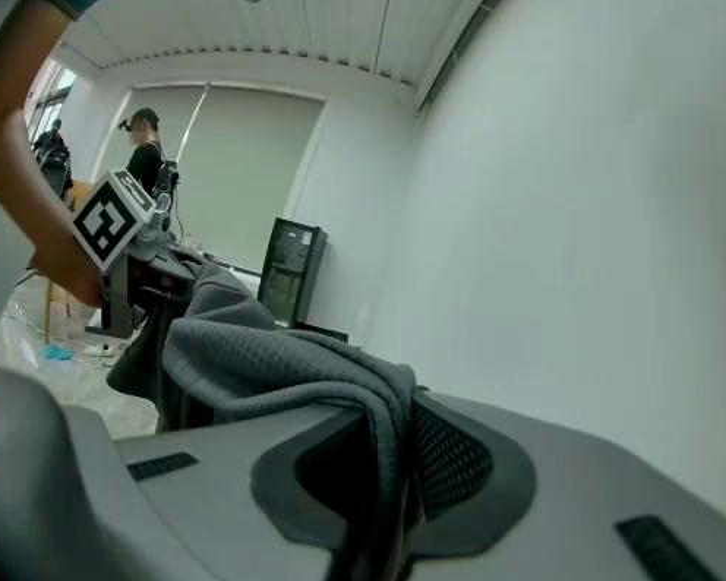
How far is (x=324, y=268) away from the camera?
2215 millimetres

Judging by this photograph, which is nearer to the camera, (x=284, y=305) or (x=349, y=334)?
(x=284, y=305)

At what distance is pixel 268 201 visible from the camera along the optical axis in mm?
2246

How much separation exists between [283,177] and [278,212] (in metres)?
0.380

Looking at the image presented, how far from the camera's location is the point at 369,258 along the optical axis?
2.173 m

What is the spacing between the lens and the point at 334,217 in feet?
6.997

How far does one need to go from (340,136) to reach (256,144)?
3.142ft

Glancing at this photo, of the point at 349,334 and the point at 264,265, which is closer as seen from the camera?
the point at 264,265

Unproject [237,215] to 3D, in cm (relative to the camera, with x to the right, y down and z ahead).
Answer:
(-139.4, -80.7, 227.4)

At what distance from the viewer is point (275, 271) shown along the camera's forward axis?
5.975ft

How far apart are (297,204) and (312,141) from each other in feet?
2.190

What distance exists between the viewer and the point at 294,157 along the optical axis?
216.0 cm

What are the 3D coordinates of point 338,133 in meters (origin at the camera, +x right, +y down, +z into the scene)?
(-0.290, -1.585, 1.996)

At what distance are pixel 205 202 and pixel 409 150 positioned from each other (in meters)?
2.323

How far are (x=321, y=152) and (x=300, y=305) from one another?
1509 millimetres

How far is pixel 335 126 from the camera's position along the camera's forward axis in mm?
1983

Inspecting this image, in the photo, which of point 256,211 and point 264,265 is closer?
point 264,265

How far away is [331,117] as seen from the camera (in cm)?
196.7

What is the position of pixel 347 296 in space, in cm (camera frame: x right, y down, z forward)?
(-15.7, 5.9, 224.4)

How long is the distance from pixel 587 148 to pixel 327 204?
6.948ft

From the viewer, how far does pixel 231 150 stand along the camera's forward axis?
2138 millimetres
